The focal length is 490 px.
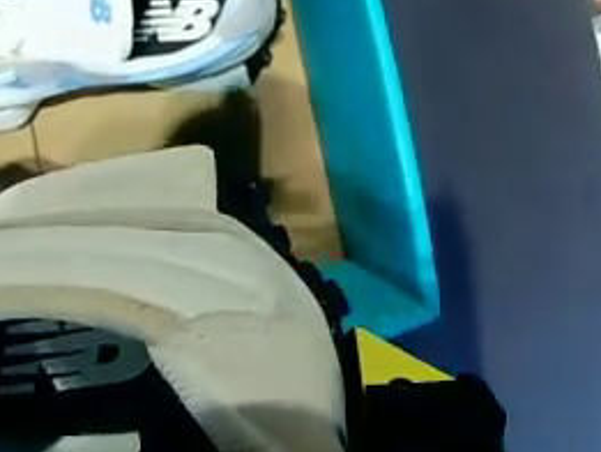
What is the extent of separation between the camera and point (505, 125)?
396 mm

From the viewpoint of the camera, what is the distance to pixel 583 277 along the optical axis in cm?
44.4

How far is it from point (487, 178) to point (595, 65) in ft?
0.605

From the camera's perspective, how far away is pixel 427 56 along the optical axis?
0.371 meters

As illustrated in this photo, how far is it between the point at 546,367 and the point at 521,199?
0.189 meters

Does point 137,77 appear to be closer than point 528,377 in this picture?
Yes

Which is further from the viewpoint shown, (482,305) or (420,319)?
(482,305)

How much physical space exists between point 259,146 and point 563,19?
0.325 m

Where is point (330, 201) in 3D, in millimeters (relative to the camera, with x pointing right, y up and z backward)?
(23, 18, -368)

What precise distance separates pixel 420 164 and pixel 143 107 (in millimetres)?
220

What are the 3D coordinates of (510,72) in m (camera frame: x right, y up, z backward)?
(0.188, 0.133, -0.390)

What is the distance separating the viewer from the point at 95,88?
0.317 metres

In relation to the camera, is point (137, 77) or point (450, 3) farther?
point (450, 3)

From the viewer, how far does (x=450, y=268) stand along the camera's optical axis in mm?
404

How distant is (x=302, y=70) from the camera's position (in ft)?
1.139

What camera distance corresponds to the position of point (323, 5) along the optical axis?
0.890ft

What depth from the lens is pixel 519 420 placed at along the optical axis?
454 mm
